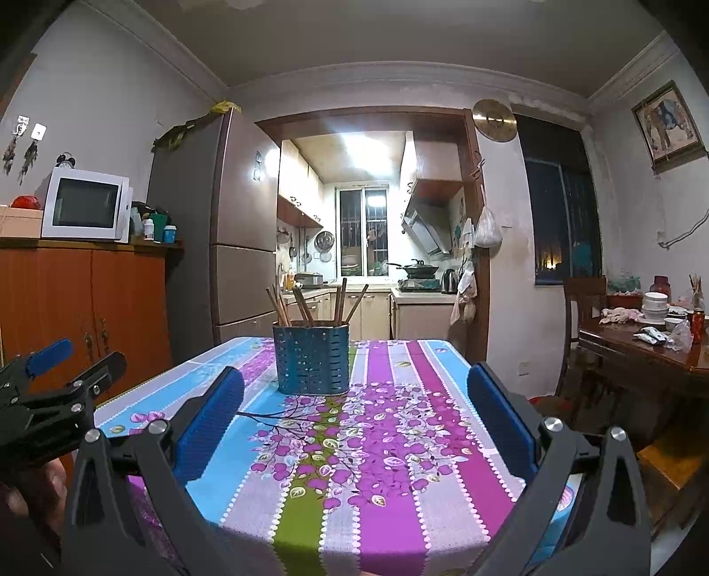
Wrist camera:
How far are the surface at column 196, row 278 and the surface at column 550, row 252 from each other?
217.2 cm
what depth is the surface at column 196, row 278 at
107.1 cm
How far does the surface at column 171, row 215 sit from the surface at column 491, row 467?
150.7 cm
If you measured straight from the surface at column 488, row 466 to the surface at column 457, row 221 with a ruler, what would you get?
220.9 cm
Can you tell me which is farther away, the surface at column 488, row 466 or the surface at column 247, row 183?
The surface at column 247, row 183
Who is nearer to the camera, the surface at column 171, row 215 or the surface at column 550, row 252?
The surface at column 171, row 215
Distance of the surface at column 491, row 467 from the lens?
25.9 cm
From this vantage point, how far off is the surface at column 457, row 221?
217.7 cm
